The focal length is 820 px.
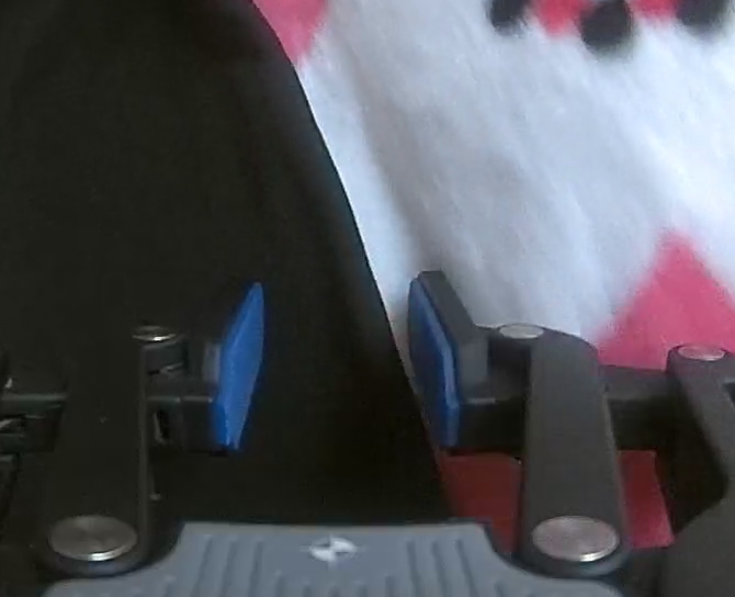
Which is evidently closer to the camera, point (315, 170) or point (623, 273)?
point (623, 273)

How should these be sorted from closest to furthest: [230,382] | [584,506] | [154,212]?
[584,506]
[230,382]
[154,212]

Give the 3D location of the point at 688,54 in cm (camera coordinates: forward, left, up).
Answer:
(12.0, -5.2, 3.7)

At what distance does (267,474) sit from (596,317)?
73 mm

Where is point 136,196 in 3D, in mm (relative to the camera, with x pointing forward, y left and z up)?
(210, 61, 26)

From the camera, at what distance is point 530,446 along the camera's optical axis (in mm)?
76

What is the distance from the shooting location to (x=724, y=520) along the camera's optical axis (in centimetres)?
6.2

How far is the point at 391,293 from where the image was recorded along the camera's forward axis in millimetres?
158

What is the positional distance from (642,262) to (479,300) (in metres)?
0.032

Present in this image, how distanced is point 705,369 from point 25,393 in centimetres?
7.7

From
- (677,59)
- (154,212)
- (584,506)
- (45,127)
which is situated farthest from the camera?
(45,127)

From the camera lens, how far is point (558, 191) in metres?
0.135

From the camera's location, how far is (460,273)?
5.86 inches

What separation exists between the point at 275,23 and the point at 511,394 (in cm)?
11.5

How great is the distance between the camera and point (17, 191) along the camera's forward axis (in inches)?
10.21

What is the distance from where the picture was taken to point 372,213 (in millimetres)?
161

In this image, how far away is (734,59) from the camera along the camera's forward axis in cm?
11.6

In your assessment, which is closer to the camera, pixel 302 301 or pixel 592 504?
pixel 592 504

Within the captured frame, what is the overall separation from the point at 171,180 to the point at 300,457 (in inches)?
3.22

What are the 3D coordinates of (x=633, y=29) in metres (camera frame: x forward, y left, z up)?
(0.125, -0.045, 0.043)

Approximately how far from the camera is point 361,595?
0.057m

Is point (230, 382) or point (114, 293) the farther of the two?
point (114, 293)

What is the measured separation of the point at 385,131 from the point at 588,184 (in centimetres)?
4.5
